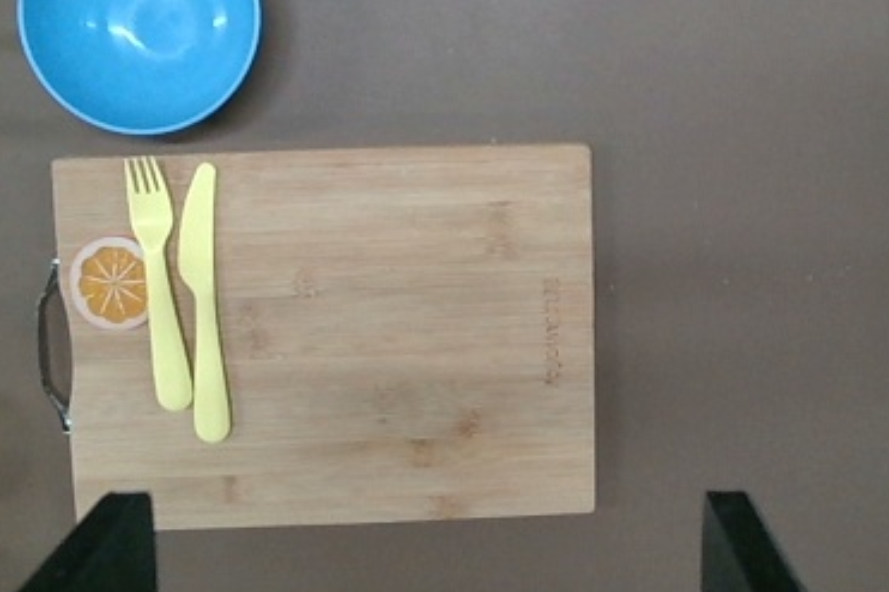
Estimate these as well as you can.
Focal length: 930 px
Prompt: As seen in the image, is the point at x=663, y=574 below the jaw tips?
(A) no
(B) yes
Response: (B)

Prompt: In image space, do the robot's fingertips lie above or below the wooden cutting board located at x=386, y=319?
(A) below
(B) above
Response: (A)

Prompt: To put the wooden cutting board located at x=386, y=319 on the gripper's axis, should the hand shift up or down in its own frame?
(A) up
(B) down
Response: (B)

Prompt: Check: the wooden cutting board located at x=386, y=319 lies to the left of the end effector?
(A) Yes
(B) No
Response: (A)

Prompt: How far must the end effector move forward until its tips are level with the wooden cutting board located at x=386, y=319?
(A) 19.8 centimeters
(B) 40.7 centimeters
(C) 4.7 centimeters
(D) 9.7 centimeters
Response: (B)

